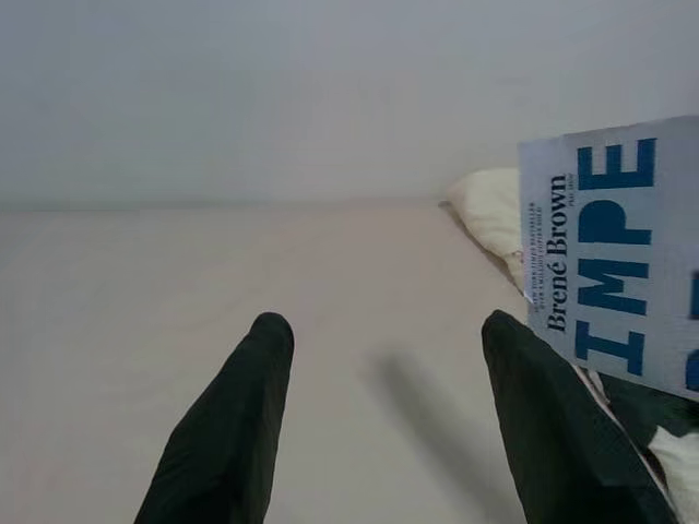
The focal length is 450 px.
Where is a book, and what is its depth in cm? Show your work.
Pixel: (609, 195)
Opposite edges: (608, 129), (608, 373)
Size in pixels = 373 − 129 = 244 px
True size ≈ 14.7 cm
Distance from the camera = focal length × true size / size in pixels = 450 × 14.7 / 244 = 27.1 cm
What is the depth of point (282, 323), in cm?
10.0
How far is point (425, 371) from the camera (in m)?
0.552
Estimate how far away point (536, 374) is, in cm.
7.9
